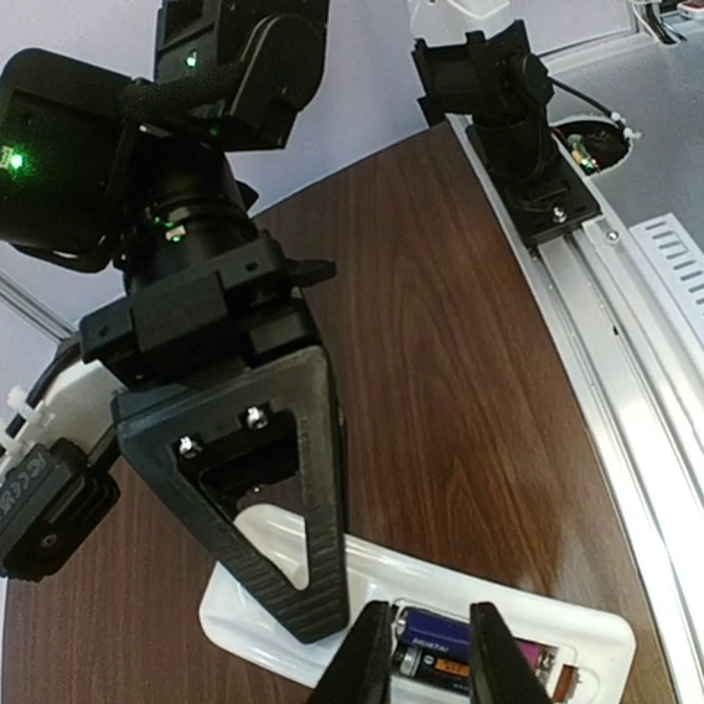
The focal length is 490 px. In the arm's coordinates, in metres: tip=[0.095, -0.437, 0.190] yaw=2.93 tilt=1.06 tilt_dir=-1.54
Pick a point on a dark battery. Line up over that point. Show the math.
Dark battery: pixel (417, 663)
Where the gripper would land: (559, 638)
Error right in the picture ≈ -0.018 m
Error up in the picture ≈ -0.009 m
Picture right, in the arm's axes = (cos(yaw), sin(yaw)) = (cos(2.93), sin(2.93)) = (-0.978, 0.210)
Picture up, in the arm's axes = (-sin(yaw), cos(yaw)) = (-0.210, -0.978)
Move = error right × picture right + error up × picture up = -0.018 × (-0.978, 0.210) + (-0.009) × (-0.210, -0.978) = (0.019, 0.005) m
New position = tip + move = (0.095, -0.437) + (0.019, 0.005) = (0.114, -0.432) m
Length of the move = √(0.019² + 0.005²) = 0.01965 m
Lined up before moving (within 0.02 m)? 0.01965 < 0.02, so yes
